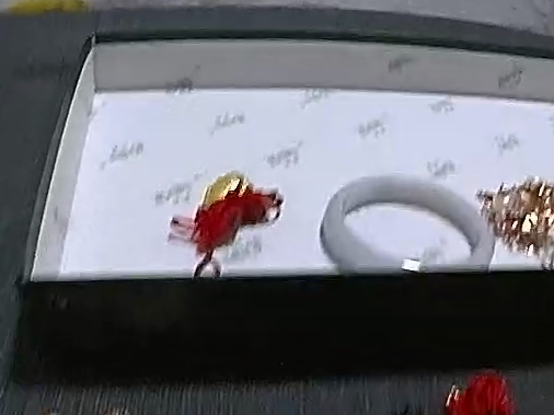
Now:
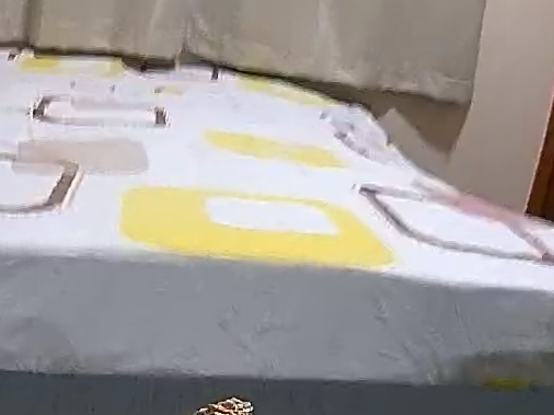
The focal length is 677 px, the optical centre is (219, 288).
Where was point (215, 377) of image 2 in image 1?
[356, 9]
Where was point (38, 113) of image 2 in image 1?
out of view
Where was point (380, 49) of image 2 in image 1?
out of view
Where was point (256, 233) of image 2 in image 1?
out of view
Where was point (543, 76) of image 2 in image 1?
out of view
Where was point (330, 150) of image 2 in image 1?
out of view
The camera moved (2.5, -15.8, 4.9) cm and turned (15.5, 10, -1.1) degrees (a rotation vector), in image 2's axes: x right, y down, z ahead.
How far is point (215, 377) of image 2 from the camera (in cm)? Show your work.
In image 1: (356, 9)
Lens distortion: too large to triangulate
Depth by eye ≈ 55.4 cm
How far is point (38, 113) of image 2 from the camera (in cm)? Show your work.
In image 1: out of view, so can't triangulate
Depth by eye ≈ 106.8 cm
